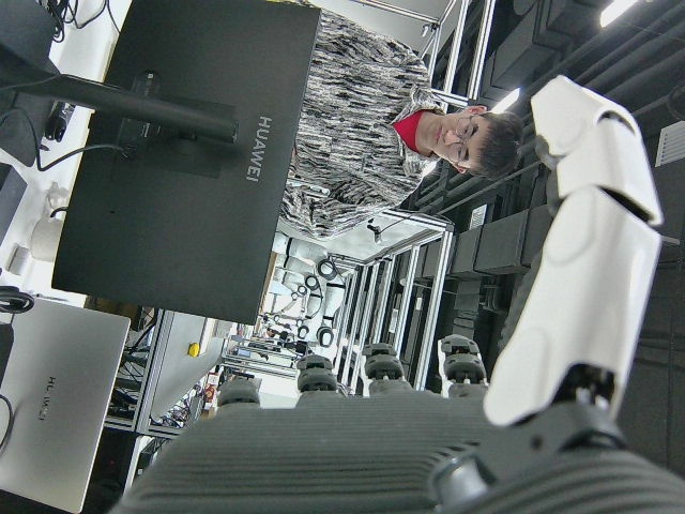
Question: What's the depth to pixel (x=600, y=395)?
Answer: 99 millimeters.

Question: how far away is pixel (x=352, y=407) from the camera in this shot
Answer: 128 millimeters.

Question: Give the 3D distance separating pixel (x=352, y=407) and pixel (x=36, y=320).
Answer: 845 millimeters.

